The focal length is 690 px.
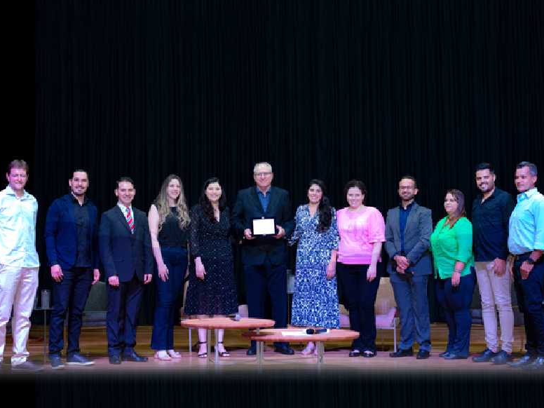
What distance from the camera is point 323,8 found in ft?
32.9

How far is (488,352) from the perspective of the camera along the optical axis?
558 centimetres

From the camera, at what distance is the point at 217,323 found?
208 inches

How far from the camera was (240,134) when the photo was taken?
10.1 m

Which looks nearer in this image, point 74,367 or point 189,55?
point 74,367

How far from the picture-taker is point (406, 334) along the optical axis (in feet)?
19.8

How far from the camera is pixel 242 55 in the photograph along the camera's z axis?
397 inches

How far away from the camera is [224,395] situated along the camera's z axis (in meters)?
4.15

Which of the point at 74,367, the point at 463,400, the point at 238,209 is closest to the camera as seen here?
the point at 463,400

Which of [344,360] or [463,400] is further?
[344,360]

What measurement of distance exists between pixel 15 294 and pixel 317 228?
256 centimetres

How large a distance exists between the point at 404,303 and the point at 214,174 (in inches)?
186

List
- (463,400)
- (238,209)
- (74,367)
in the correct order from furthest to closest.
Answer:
1. (238,209)
2. (74,367)
3. (463,400)

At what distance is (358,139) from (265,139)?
1356 mm

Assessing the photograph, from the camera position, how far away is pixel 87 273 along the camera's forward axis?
5623mm

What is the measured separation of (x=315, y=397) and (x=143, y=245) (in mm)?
2299

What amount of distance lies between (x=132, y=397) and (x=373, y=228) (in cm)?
274

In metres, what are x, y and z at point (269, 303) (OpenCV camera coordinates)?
(-0.02, 0.93, 6.41)

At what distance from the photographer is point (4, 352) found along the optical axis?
630cm

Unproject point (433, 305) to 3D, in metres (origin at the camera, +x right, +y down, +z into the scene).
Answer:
(2.29, 1.43, 9.73)

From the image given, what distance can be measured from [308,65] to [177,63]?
1925 millimetres

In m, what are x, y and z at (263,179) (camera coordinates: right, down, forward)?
(-0.08, -0.22, 6.13)
